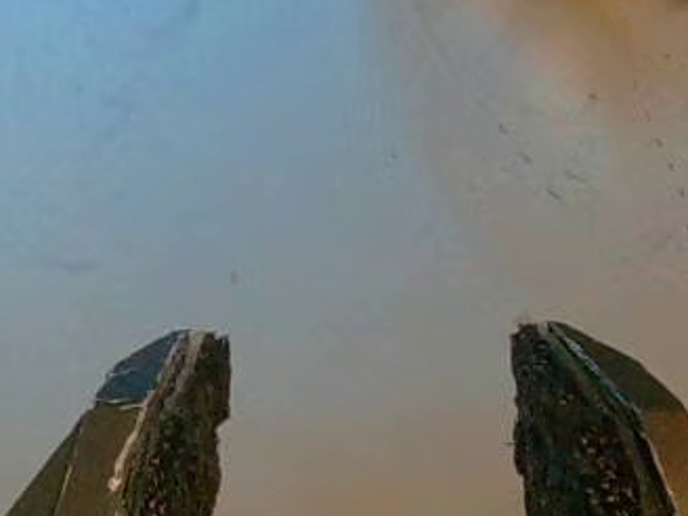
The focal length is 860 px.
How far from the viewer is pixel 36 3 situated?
20.4 cm

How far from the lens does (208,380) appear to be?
104 mm

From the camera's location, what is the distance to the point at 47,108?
207 millimetres

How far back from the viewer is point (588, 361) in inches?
3.75

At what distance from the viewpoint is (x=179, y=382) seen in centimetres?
9.3

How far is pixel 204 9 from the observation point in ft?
0.679

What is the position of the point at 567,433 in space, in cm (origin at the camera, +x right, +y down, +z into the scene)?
(2.4, 1.9, 9.3)

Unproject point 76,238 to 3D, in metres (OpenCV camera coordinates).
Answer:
(-0.068, -0.005, 0.212)

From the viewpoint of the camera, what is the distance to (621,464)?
0.082m

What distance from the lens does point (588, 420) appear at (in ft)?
0.292

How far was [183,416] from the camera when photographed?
0.299 ft

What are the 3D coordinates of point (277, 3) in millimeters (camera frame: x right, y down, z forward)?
(-16, -62, 208)
